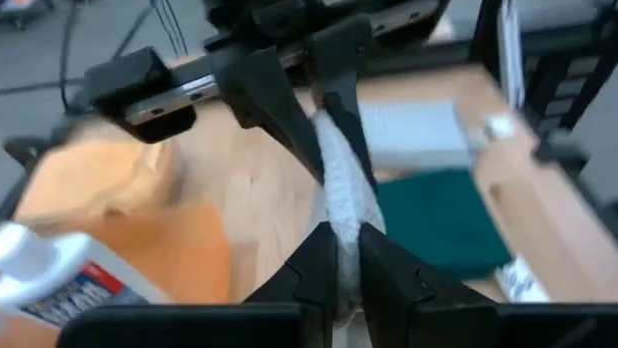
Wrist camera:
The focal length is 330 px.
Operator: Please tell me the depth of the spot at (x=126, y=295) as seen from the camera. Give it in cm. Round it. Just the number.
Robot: 26
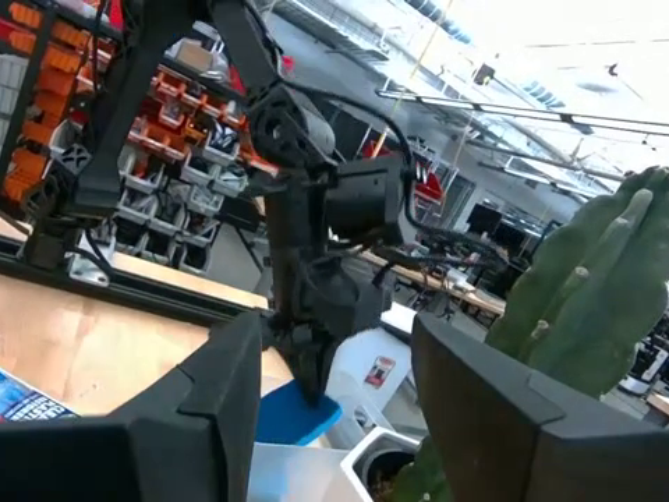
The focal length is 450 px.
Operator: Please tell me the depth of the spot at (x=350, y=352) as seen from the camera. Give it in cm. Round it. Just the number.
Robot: 207
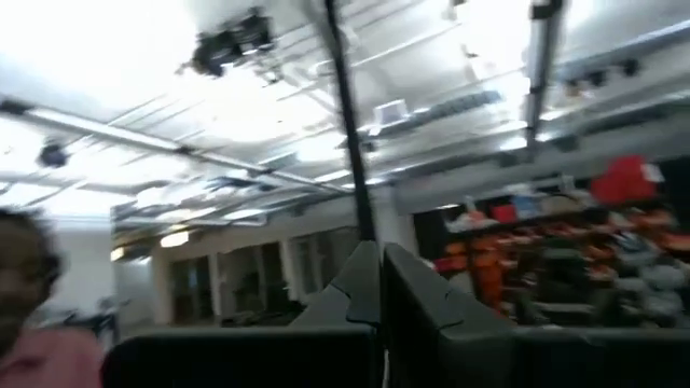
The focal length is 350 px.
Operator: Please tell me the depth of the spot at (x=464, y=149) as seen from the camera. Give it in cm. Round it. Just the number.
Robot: 446
